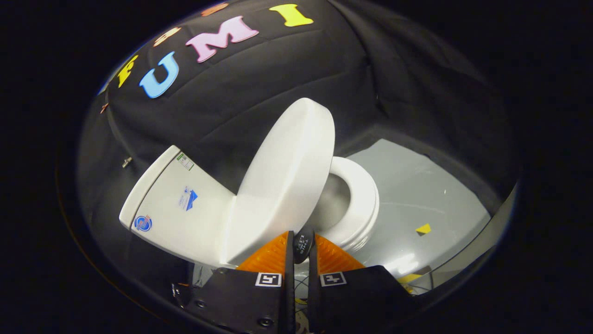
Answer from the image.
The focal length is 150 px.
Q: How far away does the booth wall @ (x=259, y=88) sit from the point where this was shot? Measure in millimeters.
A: Roughly 584 millimeters from the viewpoint.
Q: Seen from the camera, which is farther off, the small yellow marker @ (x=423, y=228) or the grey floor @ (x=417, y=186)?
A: The grey floor sits farther back.
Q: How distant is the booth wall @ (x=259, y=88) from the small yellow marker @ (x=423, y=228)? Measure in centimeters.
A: My estimate is 94.8 centimeters.
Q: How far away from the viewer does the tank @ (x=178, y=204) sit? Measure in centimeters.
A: Somewhere near 29.0 centimeters.
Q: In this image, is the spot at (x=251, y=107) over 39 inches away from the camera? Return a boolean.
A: False
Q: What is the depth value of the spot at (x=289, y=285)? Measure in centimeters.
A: I'd estimate 6.5 centimeters.
